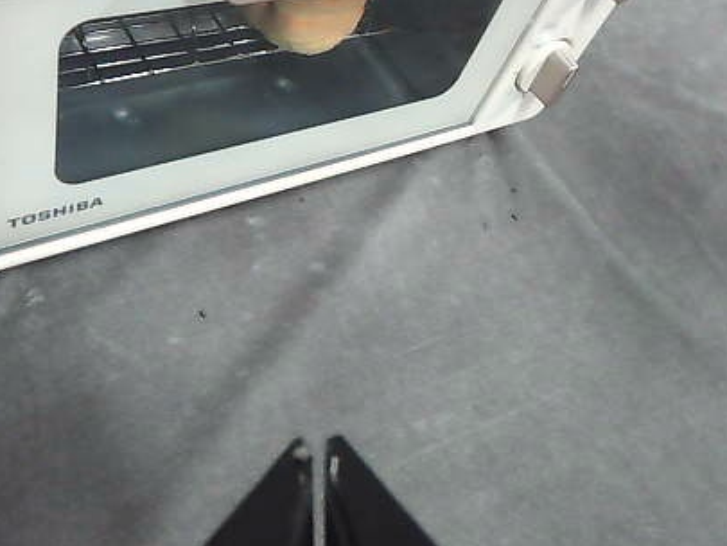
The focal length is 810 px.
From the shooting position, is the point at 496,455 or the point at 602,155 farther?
the point at 602,155

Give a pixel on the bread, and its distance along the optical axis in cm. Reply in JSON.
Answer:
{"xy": [318, 18], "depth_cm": 36.0}

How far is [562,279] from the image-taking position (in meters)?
0.500

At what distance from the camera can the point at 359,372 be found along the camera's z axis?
0.415 metres

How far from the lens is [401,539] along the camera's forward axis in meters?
0.089

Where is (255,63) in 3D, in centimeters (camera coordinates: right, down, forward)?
(-6.1, -11.8, 45.5)

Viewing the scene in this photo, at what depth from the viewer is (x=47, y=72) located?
10.98 inches

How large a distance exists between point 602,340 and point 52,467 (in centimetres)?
30.7

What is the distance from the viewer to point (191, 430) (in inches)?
14.49

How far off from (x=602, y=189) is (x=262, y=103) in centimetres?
25.2

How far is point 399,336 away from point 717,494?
0.187 meters

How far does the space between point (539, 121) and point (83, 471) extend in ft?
1.284

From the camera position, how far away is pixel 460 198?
512mm

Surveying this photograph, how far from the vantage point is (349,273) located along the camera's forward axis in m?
0.449

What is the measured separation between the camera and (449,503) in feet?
1.280

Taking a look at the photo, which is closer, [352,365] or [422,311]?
[352,365]

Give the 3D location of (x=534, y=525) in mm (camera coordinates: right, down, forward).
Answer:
(82, 121, 398)

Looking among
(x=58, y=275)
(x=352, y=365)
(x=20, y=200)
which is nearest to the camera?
(x=20, y=200)
